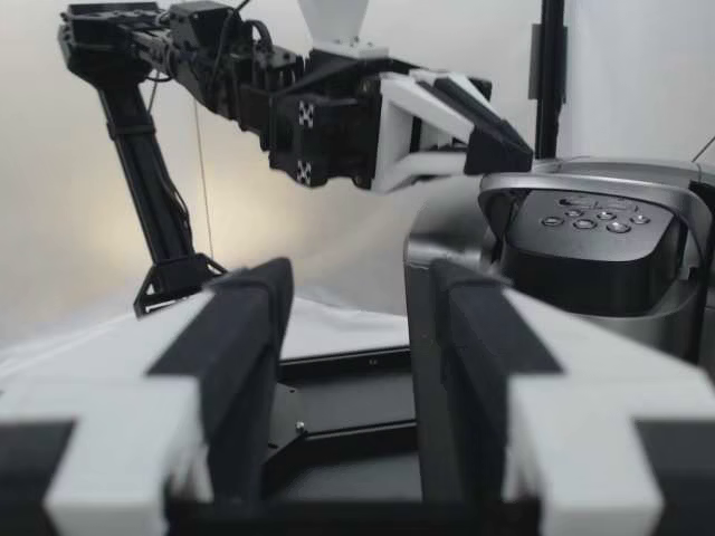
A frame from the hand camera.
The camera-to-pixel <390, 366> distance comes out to 0.902 metres.
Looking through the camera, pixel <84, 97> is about 0.987 metres away.
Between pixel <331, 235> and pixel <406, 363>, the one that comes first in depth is pixel <406, 363>.
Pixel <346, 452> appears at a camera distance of 0.736 metres.
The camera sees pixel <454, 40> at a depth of 0.955 metres.
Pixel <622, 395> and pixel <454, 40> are 0.955 metres apart.
